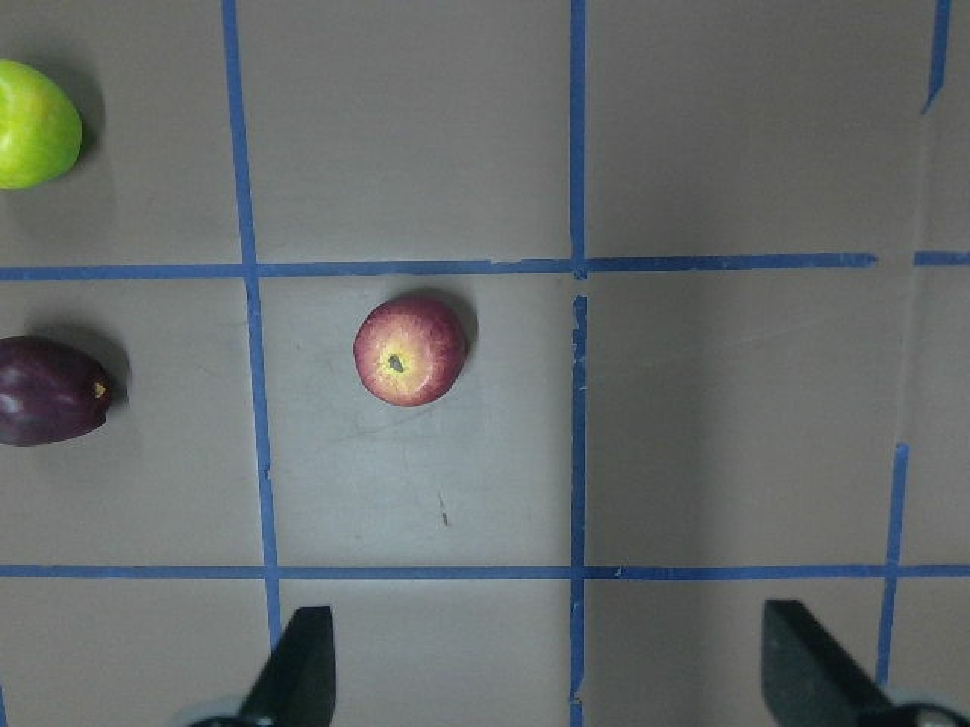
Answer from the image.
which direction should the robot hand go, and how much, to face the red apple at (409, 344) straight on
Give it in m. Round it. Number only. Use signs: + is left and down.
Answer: [0.07, -0.04]
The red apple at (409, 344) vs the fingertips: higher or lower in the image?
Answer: higher
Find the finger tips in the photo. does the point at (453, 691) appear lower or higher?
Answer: lower
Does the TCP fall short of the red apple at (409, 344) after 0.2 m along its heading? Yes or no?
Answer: yes
